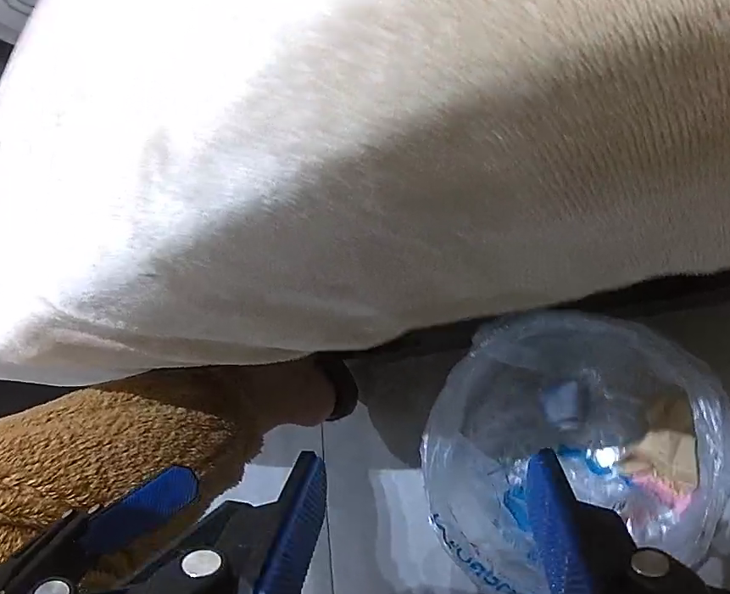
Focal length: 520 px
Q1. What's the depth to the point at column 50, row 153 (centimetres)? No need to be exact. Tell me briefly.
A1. Approximately 22 centimeters.

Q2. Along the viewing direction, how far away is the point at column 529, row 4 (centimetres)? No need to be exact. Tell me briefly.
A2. Somewhere near 9 centimeters.

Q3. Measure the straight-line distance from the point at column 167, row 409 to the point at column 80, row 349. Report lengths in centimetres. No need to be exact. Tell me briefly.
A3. Approximately 12 centimeters.

